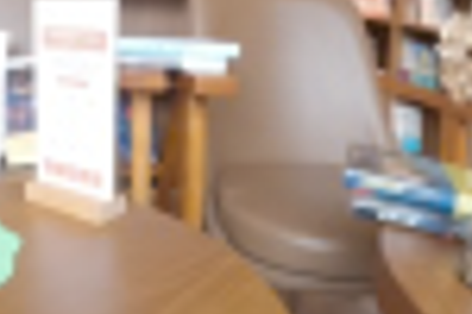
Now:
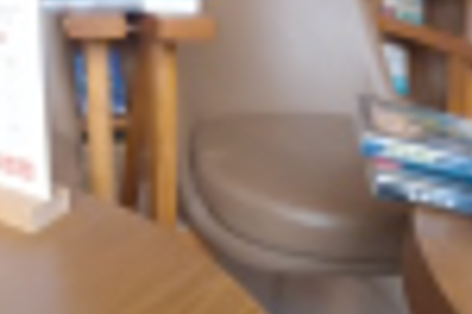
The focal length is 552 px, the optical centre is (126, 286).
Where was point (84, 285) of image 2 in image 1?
[137, 256]
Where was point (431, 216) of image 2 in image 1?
[397, 233]
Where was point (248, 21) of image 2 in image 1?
[268, 81]
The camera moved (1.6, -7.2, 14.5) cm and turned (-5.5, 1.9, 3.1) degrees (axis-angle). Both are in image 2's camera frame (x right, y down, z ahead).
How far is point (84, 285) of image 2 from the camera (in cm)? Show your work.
In image 1: (137, 256)
Lens distortion: small
Corrected for the turn = (137, 256) rotated by (5.5, -1.9, -3.1) degrees = (116, 202)
Parallax in y = 202 - 285 = -83 px
Pixels from centre = 202 - 286 = -84 px
Depth = (focal length * move down - pixels from centre * move ahead) / parallax = (552 * (-7.2) - (-84) * 14.5) / (-83) = (-3974.4 - (-1218)) / (-83) = -2756.4 / (-83) = 33.2 cm
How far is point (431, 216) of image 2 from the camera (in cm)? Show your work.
In image 1: (397, 233)
Lens distortion: too large to triangulate
Depth ~ 41.7 cm
